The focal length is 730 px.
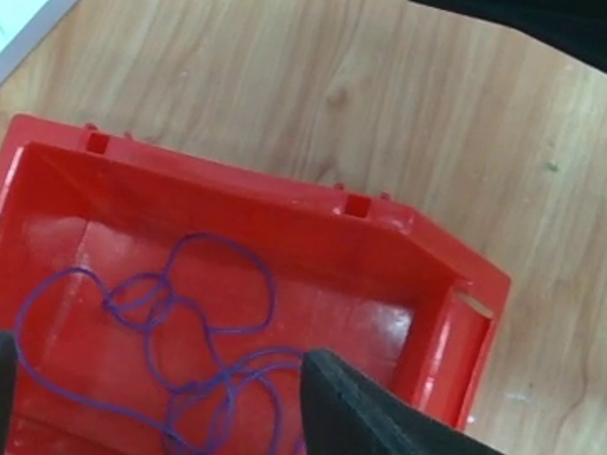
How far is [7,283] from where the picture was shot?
25.3 cm

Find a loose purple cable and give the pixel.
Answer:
(186,359)

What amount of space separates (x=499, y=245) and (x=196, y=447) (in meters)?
0.14

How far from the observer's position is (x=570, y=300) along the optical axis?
0.30 metres

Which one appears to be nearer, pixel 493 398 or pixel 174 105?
pixel 493 398

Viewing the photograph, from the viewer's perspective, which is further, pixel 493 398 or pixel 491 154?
pixel 491 154

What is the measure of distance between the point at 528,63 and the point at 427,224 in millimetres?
120

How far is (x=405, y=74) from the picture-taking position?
0.33 metres

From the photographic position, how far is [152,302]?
0.996 ft

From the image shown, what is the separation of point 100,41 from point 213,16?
54 mm

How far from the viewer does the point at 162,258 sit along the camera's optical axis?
1.010 feet

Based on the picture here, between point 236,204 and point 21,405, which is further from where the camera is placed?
point 21,405

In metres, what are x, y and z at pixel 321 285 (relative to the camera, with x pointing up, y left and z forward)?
(-0.024, -0.006, 0.303)

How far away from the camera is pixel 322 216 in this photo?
0.23 meters

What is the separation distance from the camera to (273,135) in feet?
1.05

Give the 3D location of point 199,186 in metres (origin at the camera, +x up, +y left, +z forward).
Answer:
(0.013, 0.034, 0.237)

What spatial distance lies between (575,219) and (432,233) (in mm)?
94

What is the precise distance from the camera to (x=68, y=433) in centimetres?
28.4
